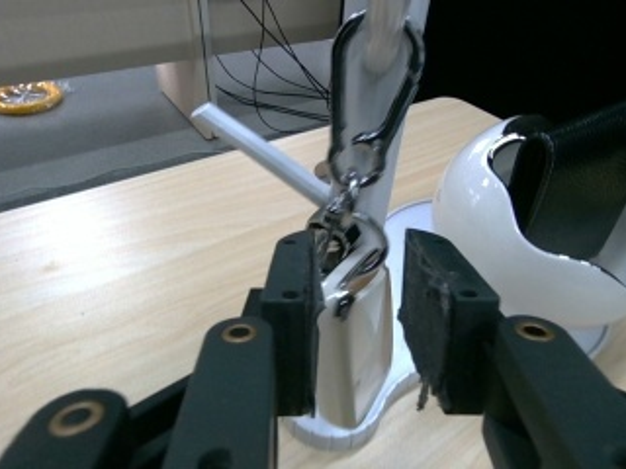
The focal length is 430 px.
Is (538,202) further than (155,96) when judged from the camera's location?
No

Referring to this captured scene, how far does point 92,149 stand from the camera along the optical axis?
1.72m

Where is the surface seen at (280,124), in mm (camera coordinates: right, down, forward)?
(-151, -521, 2007)

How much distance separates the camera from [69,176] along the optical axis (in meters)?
1.58

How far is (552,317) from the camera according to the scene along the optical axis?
8.55 inches

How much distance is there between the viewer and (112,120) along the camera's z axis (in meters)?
1.91

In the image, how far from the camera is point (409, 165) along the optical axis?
427mm

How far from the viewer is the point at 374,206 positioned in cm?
13.5

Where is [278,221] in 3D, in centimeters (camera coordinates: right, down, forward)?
(-2.8, -1.0, 35.1)

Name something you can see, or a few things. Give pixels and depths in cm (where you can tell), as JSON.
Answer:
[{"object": "metal snap hook", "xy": [357, 159]}, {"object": "white bowl", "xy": [499, 243], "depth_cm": 21.0}]

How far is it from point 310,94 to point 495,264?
2.00 meters

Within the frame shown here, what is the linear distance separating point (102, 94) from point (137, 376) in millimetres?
2190

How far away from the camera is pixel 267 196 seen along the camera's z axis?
14.80 inches

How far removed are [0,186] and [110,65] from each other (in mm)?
591

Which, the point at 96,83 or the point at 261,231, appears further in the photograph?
the point at 96,83

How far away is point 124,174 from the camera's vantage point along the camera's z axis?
1.60m

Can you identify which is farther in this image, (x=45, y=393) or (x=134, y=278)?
(x=134, y=278)

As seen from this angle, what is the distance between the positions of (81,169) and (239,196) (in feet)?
4.92
